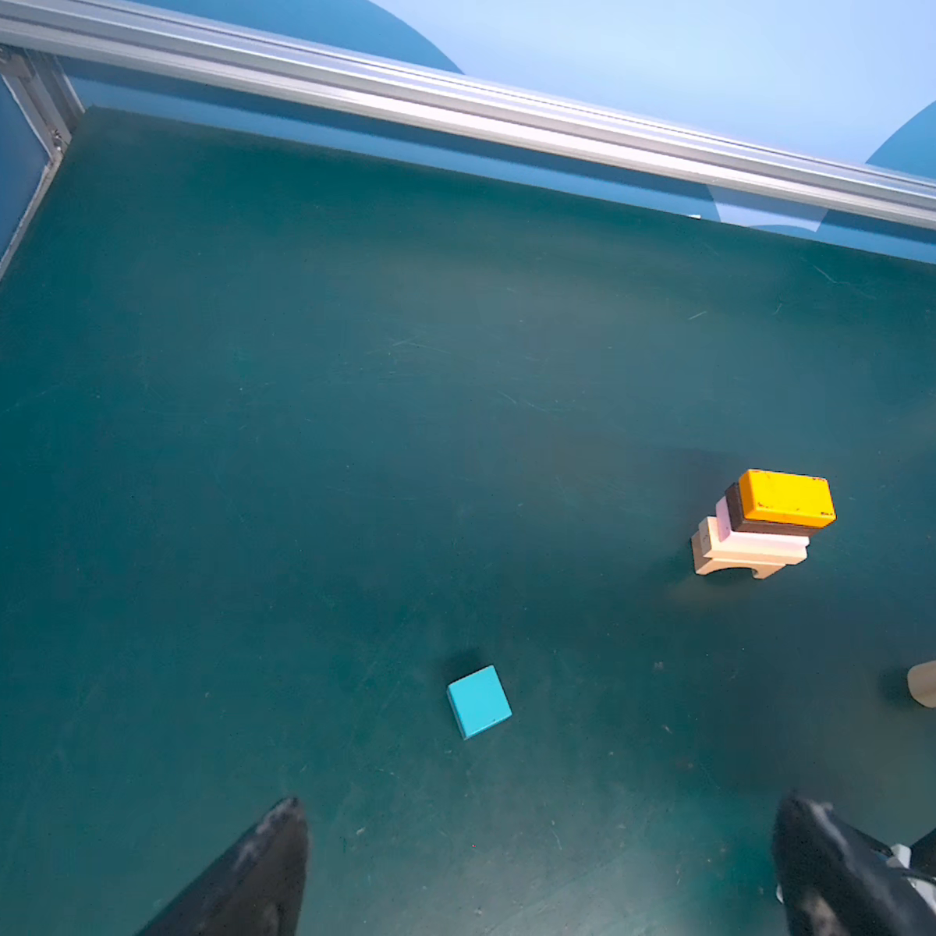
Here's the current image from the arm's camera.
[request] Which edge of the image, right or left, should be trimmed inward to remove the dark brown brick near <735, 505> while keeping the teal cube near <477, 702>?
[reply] Right.
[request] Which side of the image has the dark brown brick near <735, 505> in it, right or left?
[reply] Right.
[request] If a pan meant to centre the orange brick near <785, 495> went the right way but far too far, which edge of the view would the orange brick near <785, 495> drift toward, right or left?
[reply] Left.
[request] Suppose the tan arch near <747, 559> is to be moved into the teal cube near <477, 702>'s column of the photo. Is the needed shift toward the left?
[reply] Yes.
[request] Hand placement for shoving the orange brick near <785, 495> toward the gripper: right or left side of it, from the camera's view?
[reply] Right.
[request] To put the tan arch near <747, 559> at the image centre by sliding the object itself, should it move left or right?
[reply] Left.
